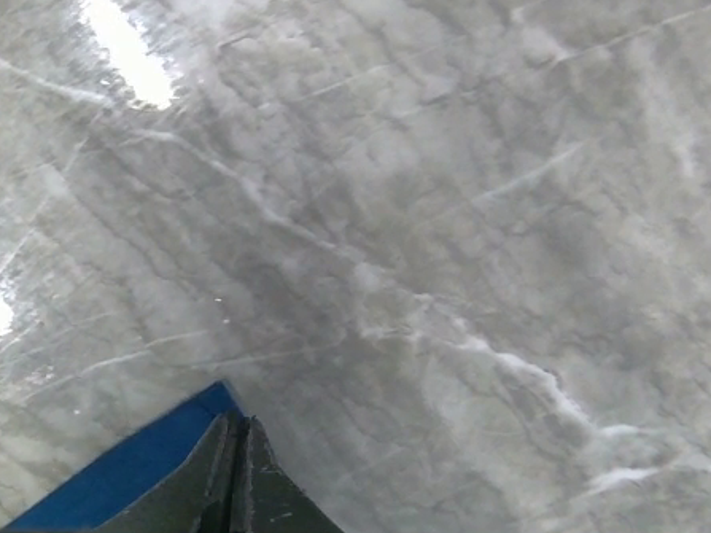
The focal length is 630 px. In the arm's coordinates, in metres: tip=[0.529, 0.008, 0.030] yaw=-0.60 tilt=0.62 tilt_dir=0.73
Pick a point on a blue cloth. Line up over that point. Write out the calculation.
Blue cloth: pixel (153, 452)
Where the gripper would land: (235, 410)
Gap right in the picture ≈ -0.021 m
Gap up in the picture ≈ -0.010 m
Picture right, in the arm's axes = (cos(yaw), sin(yaw)) = (cos(-0.60), sin(-0.60)) = (0.825, -0.565)
Picture up, in the arm's axes = (-sin(yaw), cos(yaw)) = (0.565, 0.825)
Move = gap right × picture right + gap up × picture up = -0.021 × (0.825, -0.565) + (-0.010) × (0.565, 0.825) = (-0.023, 0.004) m
Target = tip + move = (0.529, 0.008) + (-0.023, 0.004) = (0.506, 0.012) m
Distance to move = √((-0.023)² + 0.004²) = 0.023 m
Lined up before the move (within 0.02 m)? 0.023 ≥ 0.02, so no
